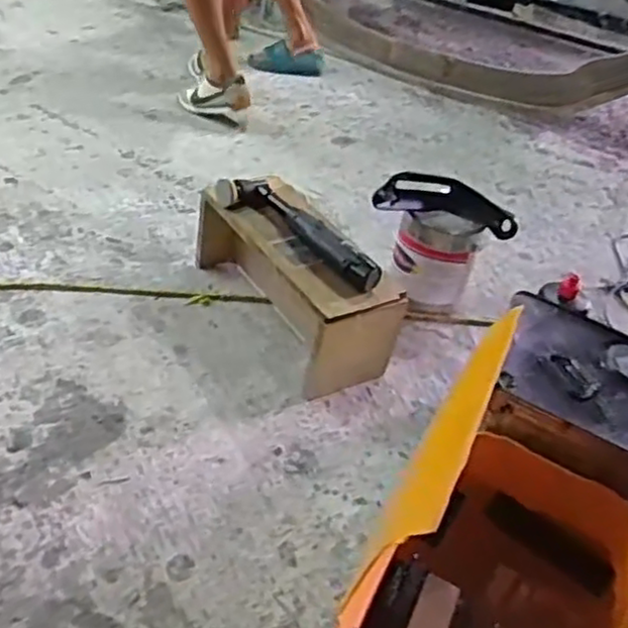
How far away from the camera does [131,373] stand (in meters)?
1.246

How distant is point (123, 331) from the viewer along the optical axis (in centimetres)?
132.9

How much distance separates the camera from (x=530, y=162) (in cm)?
221.2

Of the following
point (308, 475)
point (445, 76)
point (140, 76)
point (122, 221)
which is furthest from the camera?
point (445, 76)

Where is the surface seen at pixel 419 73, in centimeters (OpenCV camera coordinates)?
(39.3, -91.8, 266.4)

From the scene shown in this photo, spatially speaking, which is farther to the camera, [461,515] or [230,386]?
[230,386]

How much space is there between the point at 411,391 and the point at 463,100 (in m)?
1.580

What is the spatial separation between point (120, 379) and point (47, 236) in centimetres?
47.1

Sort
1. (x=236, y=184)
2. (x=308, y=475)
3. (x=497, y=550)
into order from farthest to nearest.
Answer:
(x=236, y=184)
(x=308, y=475)
(x=497, y=550)

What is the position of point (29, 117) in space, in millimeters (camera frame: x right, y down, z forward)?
(-821, -568, 1931)

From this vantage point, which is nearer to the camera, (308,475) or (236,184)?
(308,475)

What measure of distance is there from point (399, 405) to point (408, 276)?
32.5 centimetres

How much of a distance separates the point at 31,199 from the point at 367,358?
0.904 meters

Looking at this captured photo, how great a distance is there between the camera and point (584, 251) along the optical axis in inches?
71.40

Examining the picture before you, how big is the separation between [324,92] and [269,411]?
1.558 meters

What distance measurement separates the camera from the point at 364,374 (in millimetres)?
1312

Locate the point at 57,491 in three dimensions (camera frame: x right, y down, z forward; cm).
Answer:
(-38.4, 26.0, 104.3)

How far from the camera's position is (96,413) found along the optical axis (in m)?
1.158

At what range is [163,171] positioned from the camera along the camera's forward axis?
1811mm

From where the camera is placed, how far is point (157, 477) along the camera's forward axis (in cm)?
109.0

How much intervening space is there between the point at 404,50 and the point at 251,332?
1679 millimetres

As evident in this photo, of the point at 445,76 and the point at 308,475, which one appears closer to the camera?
the point at 308,475

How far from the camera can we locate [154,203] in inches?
65.96
